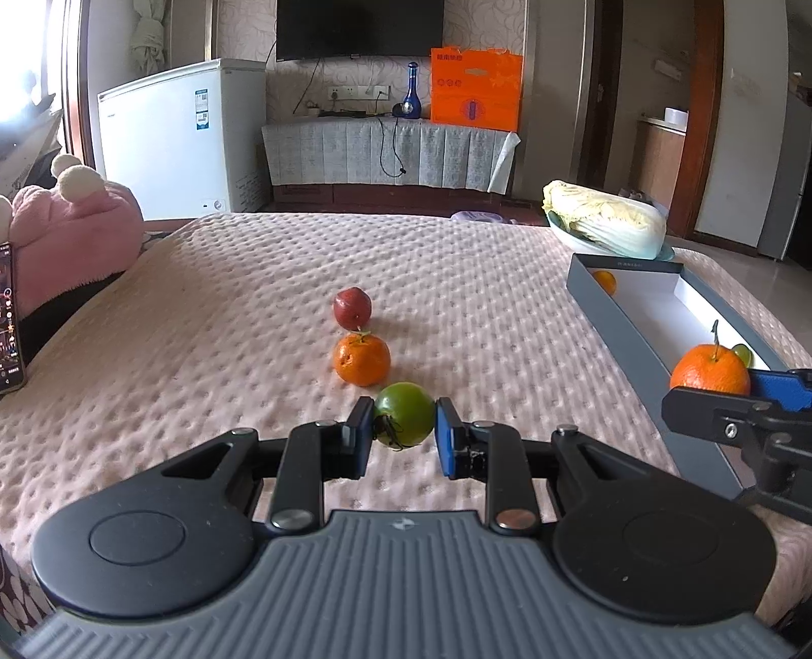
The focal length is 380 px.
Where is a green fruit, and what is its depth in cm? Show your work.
Pixel: (404, 408)
Edge pixels: (404, 382), (404, 447)
Span in the image = 447 - 382 = 65 px
True span ~ 2.7 cm
Distance from the camera = focal length * true span / span in the image = 380 * 2.7 / 65 = 15.8 cm
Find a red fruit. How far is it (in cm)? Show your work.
Pixel: (350, 305)
Edge pixels: (334, 315), (371, 303)
Span in the image = sqrt((371 - 334)**2 + (315 - 303)**2) = 39 px
True span ~ 3.2 cm
Distance from the camera = focal length * true span / span in the image = 380 * 3.2 / 39 = 31.2 cm
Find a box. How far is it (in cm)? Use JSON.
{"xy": [475, 85], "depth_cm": 144.7}
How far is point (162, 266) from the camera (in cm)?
40.8
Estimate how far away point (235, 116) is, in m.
1.491
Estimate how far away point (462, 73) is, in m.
1.415
